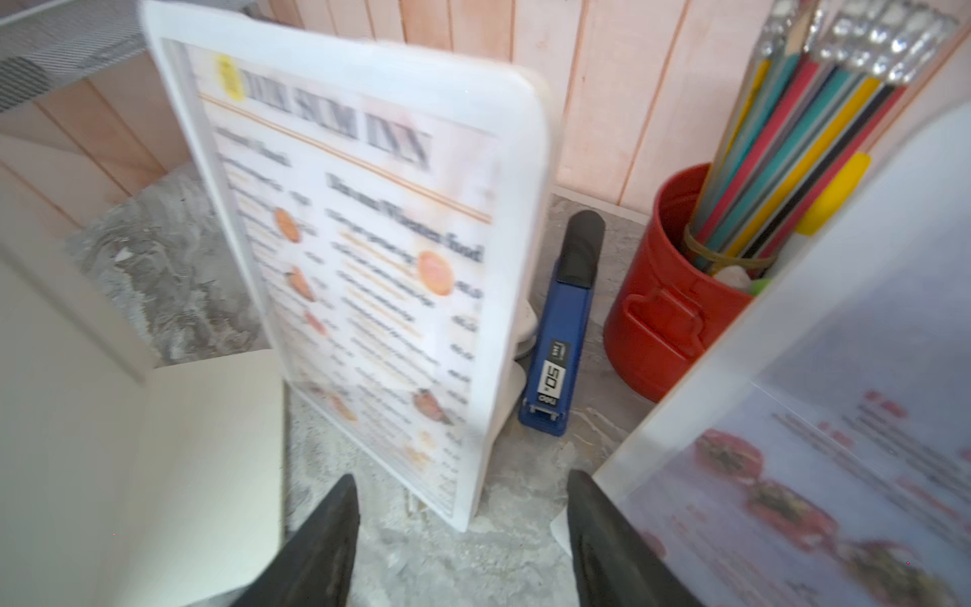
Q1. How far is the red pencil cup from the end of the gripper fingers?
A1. approx. 14.1 centimeters

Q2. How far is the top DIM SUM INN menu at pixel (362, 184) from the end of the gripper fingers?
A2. approx. 8.9 centimeters

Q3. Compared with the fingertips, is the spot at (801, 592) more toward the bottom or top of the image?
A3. bottom

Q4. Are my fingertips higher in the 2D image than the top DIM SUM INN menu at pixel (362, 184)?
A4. no

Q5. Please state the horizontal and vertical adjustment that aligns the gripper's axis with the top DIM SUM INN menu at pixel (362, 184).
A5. 3.2 centimeters to the left, 7.1 centimeters up

